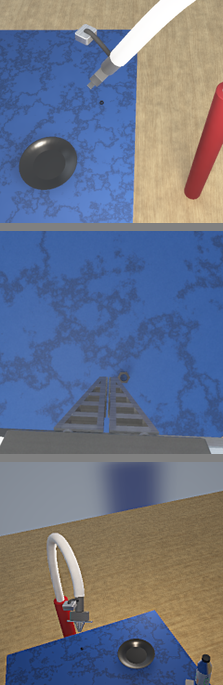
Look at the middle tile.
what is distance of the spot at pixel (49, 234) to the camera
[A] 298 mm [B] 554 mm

A

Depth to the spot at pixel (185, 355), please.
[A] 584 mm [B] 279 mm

B

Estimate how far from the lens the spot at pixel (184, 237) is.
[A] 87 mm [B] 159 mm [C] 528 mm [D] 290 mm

D

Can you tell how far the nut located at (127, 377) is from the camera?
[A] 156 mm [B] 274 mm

B

